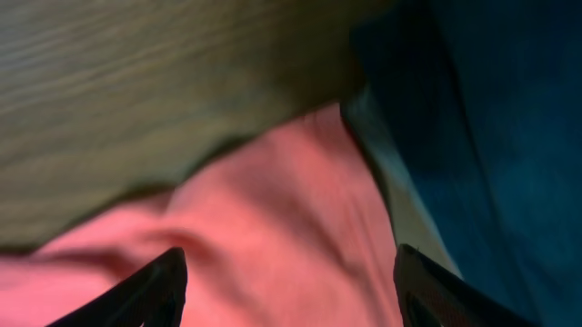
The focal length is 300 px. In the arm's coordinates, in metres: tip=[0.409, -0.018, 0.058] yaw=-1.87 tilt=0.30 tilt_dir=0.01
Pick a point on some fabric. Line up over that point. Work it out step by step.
Fabric: pixel (275, 219)
Going straight down, the gripper lands at: (299, 209)
Error right in the picture: about -0.012 m
Error up in the picture: about -0.007 m
Picture right, in the arm's axes = (cos(yaw), sin(yaw)) = (cos(-1.87), sin(-1.87)) = (-0.295, -0.956)
Picture up, in the arm's axes = (-sin(yaw), cos(yaw)) = (0.956, -0.295)
Move = error right * picture right + error up * picture up = -0.012 * (-0.295, -0.956) + (-0.007) * (0.956, -0.295) = (-0.003, 0.014) m
New position = tip + move = (0.409, -0.018) + (-0.003, 0.014) = (0.406, -0.004) m
Distance to move = sqrt((-0.003)^2 + 0.014^2) = 0.014 m
Lined up to begin with (within 0.02 m)? 0.014 < 0.02, so yes
